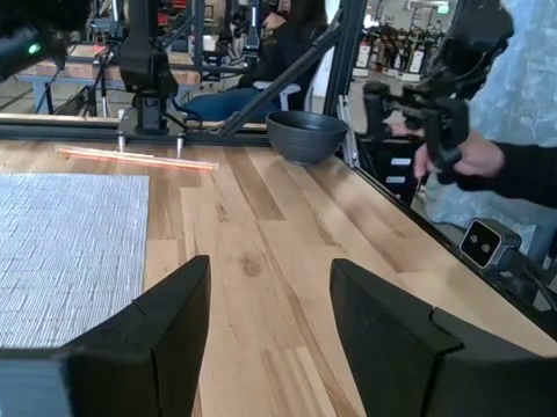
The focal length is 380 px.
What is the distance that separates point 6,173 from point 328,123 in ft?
1.930

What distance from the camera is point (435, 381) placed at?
0.206 feet

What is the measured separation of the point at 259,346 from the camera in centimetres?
30.8

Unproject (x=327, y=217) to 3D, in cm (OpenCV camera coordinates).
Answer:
(6.9, 1.2, 54.5)

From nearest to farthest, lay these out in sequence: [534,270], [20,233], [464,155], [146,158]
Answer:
[20,233] < [534,270] < [464,155] < [146,158]

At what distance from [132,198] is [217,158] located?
0.232 meters

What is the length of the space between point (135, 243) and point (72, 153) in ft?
1.089

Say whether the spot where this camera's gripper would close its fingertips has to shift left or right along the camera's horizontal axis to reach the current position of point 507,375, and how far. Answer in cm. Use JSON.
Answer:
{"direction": "right", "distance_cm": 2.9}

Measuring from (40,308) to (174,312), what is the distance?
0.305m

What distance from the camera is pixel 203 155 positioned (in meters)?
0.711

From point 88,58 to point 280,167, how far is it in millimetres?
1526

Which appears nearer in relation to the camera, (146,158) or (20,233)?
(20,233)

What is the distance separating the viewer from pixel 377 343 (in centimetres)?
8.1

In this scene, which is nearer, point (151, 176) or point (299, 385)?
point (299, 385)

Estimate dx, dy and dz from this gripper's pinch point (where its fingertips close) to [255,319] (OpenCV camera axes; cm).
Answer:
(-2.1, 8.0, 22.7)

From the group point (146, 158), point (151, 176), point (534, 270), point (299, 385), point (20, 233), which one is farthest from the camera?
point (146, 158)

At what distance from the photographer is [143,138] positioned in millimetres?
711

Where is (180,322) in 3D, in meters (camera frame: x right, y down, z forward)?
(-0.018, 0.021, 0.067)

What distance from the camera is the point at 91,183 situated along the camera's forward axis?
53.3 centimetres

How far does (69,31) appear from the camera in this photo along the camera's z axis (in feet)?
1.438

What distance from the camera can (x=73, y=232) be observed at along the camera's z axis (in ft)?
1.354

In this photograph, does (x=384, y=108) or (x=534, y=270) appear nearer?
(x=534, y=270)

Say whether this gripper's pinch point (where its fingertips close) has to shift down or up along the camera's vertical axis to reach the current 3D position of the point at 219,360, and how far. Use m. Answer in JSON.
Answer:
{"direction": "down", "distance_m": 0.099}

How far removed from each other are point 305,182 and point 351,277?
1.861 feet

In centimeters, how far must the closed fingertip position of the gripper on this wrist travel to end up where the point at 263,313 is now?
24.8

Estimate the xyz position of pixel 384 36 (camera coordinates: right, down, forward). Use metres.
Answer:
(1.150, -1.886, 4.224)

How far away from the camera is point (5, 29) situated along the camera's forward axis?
0.395m
